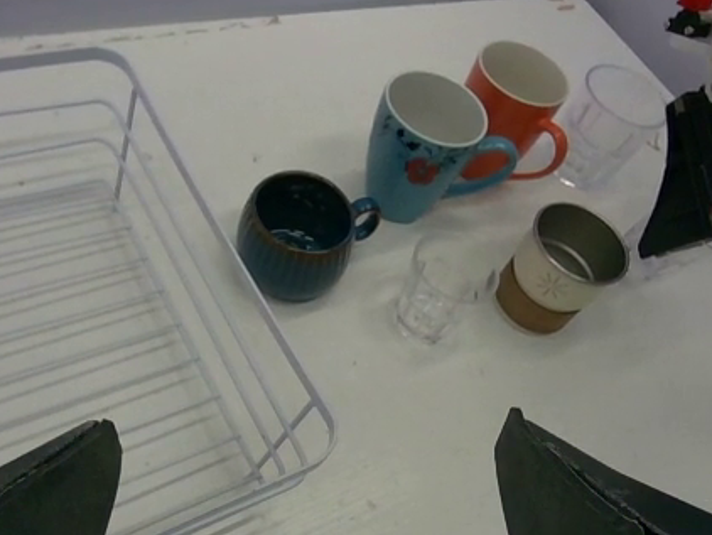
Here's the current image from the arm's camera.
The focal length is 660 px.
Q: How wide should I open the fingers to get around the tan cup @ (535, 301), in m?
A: around 0.07 metres
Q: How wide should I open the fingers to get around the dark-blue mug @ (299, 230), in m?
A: around 0.08 metres
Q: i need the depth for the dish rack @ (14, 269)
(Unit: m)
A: around 0.45 metres
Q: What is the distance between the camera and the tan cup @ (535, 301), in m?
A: around 0.50 metres
